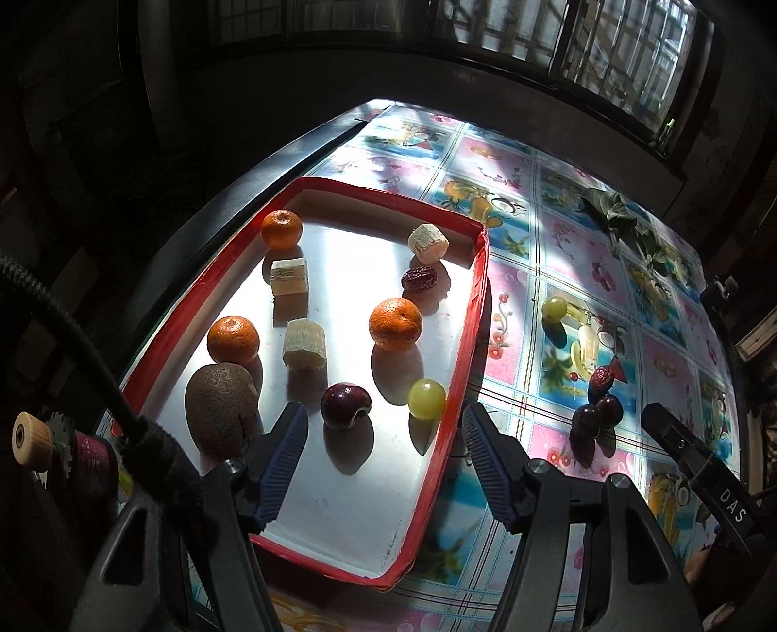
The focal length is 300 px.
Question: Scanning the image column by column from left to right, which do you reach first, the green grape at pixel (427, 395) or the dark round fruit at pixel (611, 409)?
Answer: the green grape

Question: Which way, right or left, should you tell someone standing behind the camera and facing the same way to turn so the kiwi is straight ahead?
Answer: left

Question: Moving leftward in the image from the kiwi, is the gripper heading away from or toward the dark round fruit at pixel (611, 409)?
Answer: away from

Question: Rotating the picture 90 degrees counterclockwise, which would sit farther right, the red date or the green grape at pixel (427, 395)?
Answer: the green grape

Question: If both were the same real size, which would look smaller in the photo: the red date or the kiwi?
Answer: the red date

